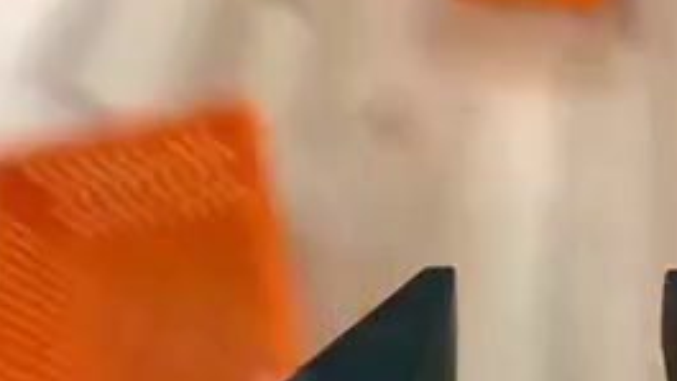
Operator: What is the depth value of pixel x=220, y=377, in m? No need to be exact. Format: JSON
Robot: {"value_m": 0.36}
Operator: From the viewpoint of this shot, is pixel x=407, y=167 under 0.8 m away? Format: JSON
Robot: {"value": true}
